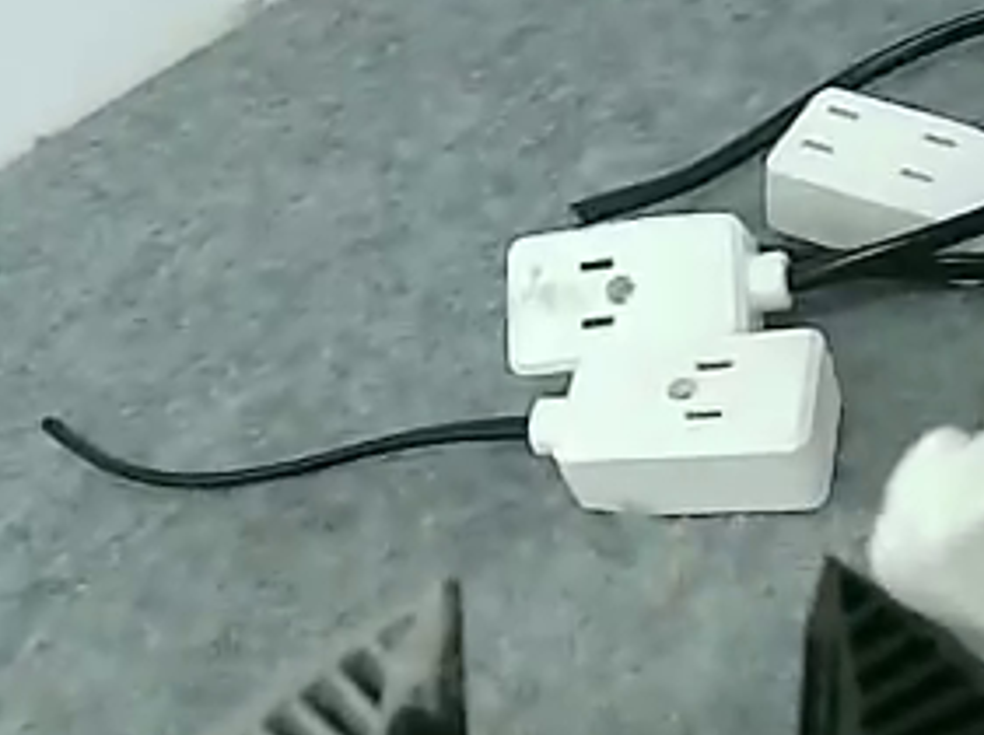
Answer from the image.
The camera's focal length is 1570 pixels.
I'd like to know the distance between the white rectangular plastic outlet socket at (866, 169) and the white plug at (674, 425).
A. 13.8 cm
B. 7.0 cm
B. 7.0 cm
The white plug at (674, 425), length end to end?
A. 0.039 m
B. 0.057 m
B. 0.057 m
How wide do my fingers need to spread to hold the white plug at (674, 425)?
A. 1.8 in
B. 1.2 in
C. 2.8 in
B. 1.2 in
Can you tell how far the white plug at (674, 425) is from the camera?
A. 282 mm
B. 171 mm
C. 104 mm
A. 282 mm
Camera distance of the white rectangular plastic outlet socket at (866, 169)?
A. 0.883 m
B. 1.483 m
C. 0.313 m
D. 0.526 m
C. 0.313 m
